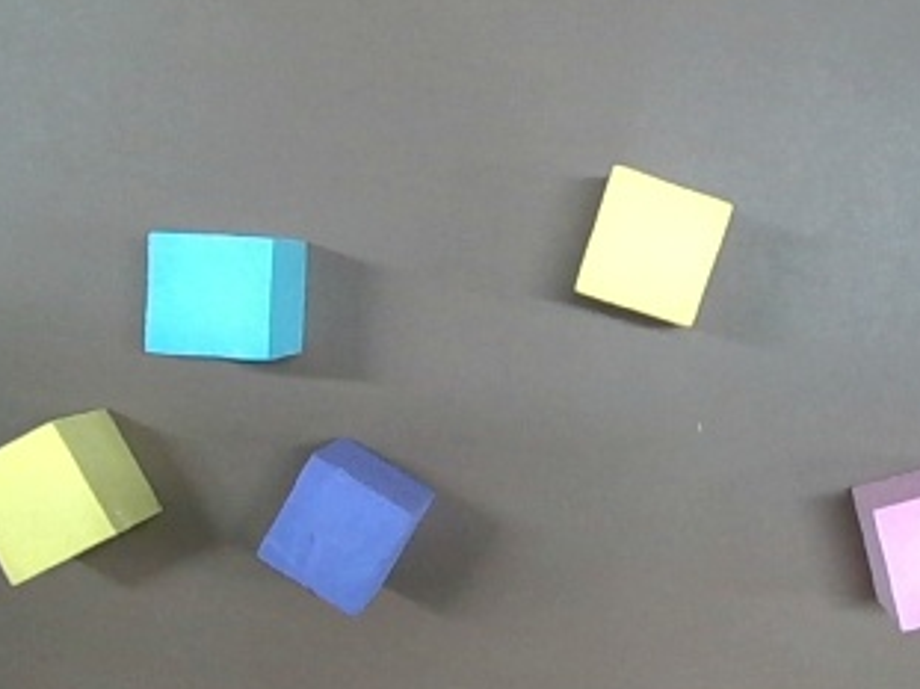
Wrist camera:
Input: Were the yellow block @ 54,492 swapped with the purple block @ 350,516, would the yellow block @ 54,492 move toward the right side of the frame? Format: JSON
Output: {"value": "yes"}
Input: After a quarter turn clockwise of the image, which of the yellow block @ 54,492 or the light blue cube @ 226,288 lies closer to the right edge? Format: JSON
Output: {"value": "the light blue cube"}
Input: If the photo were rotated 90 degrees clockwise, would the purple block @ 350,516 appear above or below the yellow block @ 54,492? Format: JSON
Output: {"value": "below"}
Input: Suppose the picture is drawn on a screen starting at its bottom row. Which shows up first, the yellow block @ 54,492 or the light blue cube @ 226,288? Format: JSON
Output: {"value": "the yellow block"}
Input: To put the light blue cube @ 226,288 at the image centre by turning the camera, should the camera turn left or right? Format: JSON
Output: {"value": "left"}
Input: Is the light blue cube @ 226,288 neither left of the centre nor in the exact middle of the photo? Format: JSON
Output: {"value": "no"}
